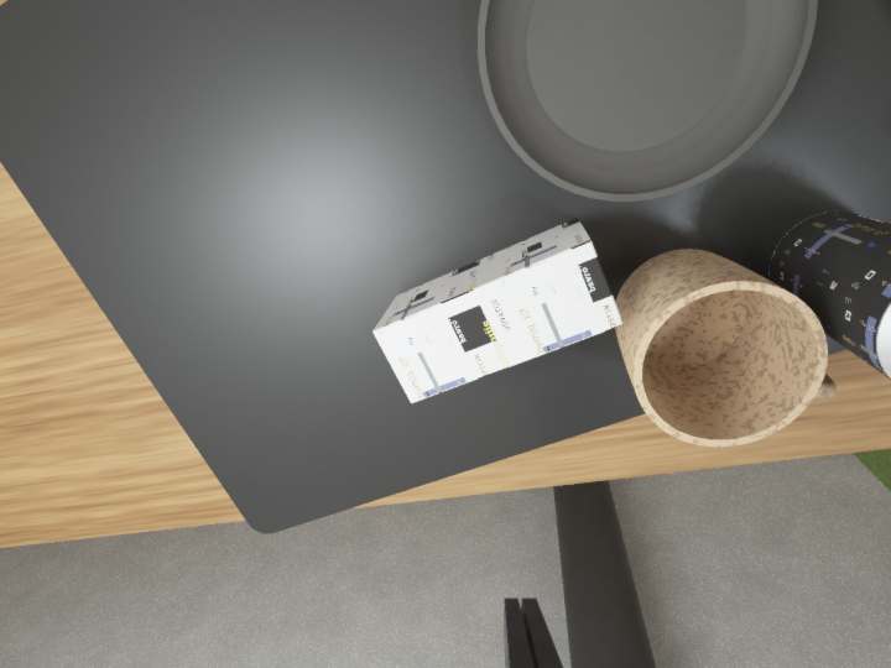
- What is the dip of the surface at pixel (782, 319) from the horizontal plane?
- 88 deg.
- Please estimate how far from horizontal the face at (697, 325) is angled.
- 0 deg.
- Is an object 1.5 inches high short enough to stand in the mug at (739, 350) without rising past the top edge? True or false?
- True.
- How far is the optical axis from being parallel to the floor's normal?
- 22 deg.
